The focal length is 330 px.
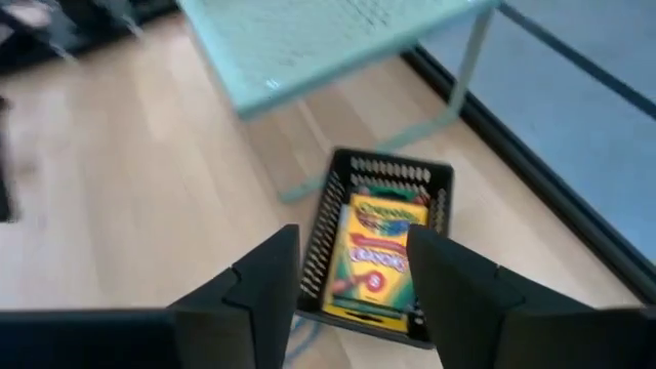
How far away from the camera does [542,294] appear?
64 millimetres

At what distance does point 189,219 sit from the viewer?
0.358m

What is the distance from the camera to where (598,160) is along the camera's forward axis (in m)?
1.115

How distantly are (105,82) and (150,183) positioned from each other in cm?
20.4

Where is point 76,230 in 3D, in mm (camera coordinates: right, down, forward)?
(-277, 52, 364)

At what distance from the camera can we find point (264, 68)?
0.782 ft

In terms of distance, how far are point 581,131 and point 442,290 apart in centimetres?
142.3

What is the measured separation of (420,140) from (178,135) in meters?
0.295

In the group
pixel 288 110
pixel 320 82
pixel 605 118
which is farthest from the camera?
pixel 605 118

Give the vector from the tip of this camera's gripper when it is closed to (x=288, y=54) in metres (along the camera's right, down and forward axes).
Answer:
(-0.038, -0.112, 0.134)

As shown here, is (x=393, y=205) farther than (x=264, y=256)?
Yes

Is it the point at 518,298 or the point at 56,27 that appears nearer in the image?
the point at 518,298

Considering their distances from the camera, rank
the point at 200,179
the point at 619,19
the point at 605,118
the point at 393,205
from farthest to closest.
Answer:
the point at 619,19, the point at 605,118, the point at 200,179, the point at 393,205

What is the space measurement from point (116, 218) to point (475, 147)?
15.99 inches

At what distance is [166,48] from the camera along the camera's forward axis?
0.497 metres

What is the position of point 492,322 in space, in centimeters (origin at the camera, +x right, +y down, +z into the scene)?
(3.1, 2.6, 6.2)

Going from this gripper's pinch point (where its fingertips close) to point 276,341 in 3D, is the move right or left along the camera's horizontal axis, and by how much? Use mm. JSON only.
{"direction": "left", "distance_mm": 22}

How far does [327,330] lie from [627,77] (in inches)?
69.84

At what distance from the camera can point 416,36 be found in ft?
0.817

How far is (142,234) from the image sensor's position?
1.163 ft

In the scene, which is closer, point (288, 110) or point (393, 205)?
point (393, 205)

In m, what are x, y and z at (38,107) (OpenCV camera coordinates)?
(-0.403, -0.106, 0.461)

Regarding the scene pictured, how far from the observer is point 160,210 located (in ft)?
1.202

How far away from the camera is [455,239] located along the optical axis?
322 millimetres

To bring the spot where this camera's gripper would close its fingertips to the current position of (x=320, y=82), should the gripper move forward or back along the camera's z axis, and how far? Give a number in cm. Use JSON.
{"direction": "forward", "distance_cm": 12.7}

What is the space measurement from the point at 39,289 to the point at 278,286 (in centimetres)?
39.3

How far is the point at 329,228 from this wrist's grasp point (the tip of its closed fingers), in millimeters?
201
